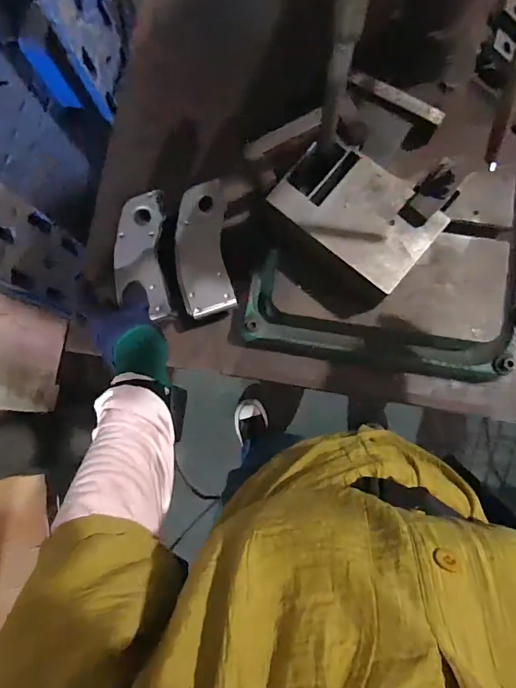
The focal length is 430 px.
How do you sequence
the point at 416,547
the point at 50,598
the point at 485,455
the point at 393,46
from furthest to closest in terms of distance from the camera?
the point at 485,455
the point at 393,46
the point at 50,598
the point at 416,547

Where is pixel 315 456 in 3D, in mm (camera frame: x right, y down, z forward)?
(59, 114, 439)

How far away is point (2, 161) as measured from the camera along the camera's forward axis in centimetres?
81.3

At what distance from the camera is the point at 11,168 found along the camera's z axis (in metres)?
0.835

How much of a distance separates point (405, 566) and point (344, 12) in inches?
14.75

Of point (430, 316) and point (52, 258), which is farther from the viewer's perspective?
point (52, 258)

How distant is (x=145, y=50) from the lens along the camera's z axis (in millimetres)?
739

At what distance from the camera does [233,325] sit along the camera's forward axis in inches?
25.07

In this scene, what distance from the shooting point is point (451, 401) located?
61.9 centimetres

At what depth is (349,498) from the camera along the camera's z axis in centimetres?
29.8

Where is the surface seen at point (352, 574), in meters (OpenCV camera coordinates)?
(0.047, 0.115, 0.217)

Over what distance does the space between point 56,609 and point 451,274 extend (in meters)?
0.543

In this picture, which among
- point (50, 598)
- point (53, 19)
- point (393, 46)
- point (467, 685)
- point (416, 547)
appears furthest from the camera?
point (53, 19)

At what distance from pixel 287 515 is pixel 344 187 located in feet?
1.266

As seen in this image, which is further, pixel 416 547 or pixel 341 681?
pixel 416 547

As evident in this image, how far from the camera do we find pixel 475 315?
0.560 m

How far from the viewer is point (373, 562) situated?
0.228 m

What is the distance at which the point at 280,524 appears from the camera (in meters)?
0.257

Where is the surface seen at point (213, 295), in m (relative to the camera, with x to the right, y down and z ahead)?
(-0.060, -0.065, 0.584)

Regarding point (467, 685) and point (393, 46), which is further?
point (393, 46)

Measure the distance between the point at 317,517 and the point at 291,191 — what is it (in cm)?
37.1

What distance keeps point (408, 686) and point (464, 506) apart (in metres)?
0.233

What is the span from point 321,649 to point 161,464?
0.298 metres
